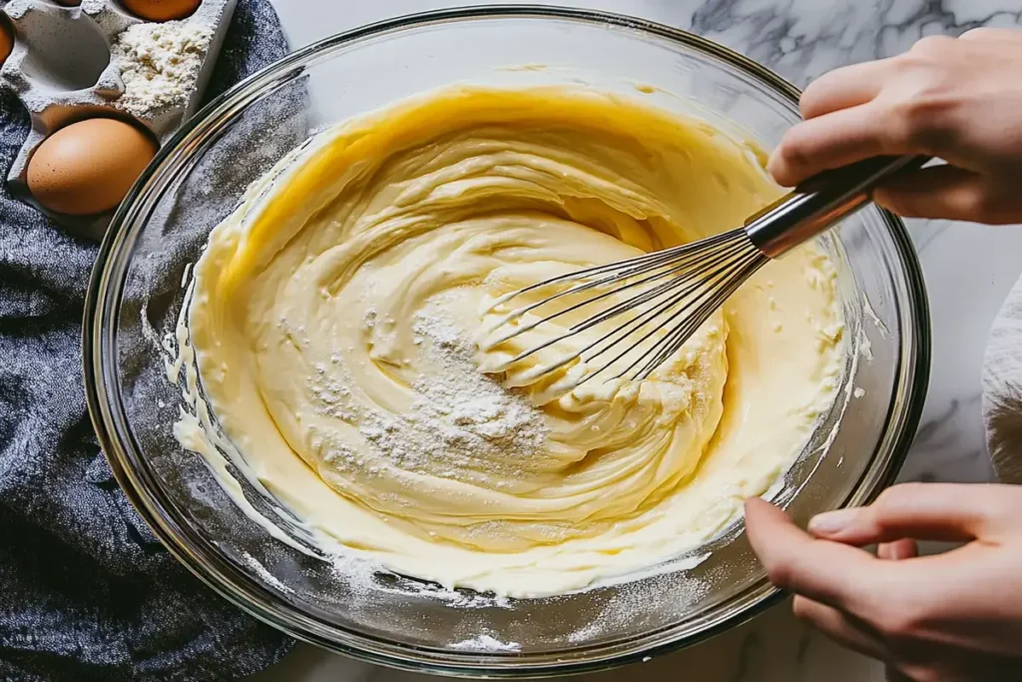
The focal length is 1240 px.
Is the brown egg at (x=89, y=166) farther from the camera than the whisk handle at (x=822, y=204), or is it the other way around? brown egg
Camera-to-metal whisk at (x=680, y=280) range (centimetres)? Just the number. 46.0
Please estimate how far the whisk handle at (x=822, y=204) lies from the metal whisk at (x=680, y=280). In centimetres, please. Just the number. 8.1
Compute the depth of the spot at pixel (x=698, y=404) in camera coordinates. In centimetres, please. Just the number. 50.1
